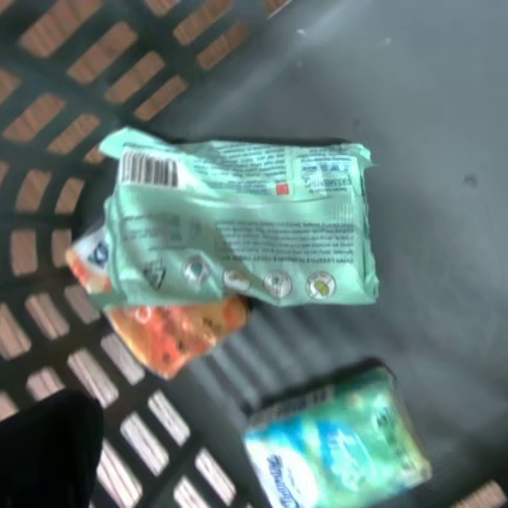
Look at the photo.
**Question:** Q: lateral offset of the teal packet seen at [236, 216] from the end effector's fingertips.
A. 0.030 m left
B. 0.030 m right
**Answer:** A

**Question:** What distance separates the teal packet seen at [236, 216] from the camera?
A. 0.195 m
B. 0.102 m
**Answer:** A

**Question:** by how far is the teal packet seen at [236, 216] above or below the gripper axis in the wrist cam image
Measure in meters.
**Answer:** 0.001 m up

